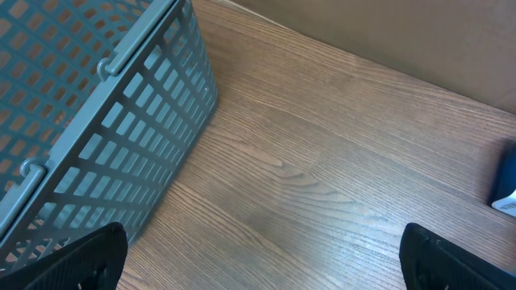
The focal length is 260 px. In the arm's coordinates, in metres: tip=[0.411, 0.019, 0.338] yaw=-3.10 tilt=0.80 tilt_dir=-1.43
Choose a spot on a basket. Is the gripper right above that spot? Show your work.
Basket: pixel (108, 87)
Spot straight below the gripper: (280, 238)
Offset right in the image: about -0.138 m
Offset up in the image: about 0.122 m
Image right, in the arm's axes = (cos(yaw), sin(yaw)) = (cos(-3.10), sin(-3.10)) = (-0.999, -0.042)
Image up, in the arm's axes = (-sin(yaw), cos(yaw)) = (0.042, -0.999)
Move = offset right * image right + offset up * image up = -0.138 * (-0.999, -0.042) + 0.122 * (0.042, -0.999) = (0.143, -0.116) m
Goal = tip + move = (0.411, 0.019) + (0.143, -0.116) = (0.554, -0.097) m
Distance to move = sqrt(0.143^2 + (-0.116)^2) = 0.184 m
Lined up (within 0.02 m)? 0.184 >= 0.02, so no
